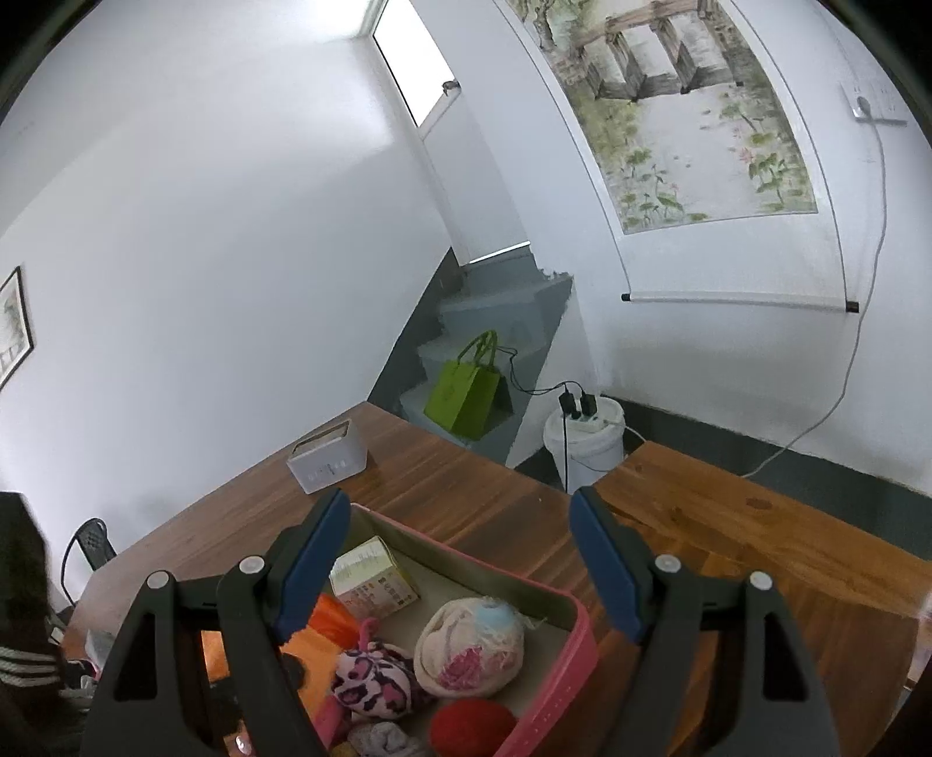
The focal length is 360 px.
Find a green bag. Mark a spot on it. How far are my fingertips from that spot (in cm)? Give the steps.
Where the fingertips would meet: at (461, 496), depth ≈ 12.9 cm
Green bag: at (470, 400), depth ≈ 121.6 cm
Ahead = object depth - fingertip depth = 121.6 - 12.9 = 108.7 cm
Right of the fingertips ≈ 4.2 cm
Down from the fingertips ≈ -2.5 cm
Straight-line distance = √(ahead² + right² + down²) = √(108.7² + 4.2² + (-2.5)²) = 108.8 cm
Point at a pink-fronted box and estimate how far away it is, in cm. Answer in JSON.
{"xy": [561, 666], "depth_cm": 11.7}
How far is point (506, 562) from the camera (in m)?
0.26
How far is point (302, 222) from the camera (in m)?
1.63
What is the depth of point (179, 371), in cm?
147.7
